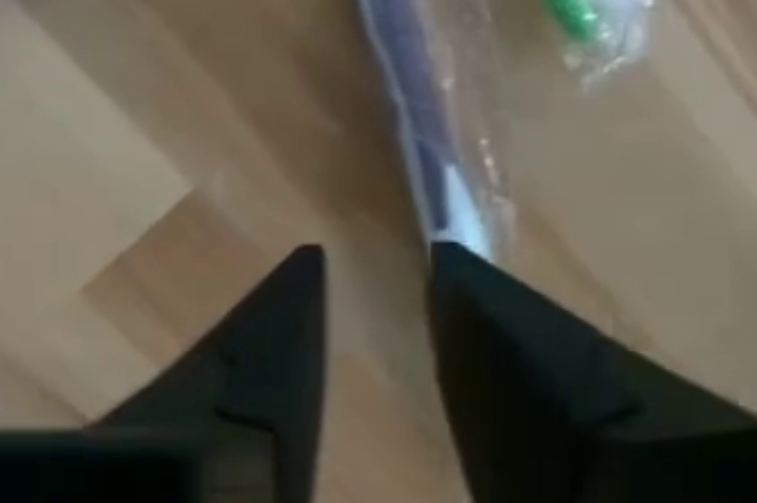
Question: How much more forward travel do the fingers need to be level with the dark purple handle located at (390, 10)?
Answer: About 1.5 in along the axis.

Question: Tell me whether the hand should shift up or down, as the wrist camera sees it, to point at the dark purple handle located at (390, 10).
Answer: The gripper should go up.

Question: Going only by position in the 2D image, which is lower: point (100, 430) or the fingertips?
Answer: Point (100, 430) is lower in the 2D image.

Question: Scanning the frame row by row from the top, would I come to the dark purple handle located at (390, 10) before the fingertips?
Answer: Yes.

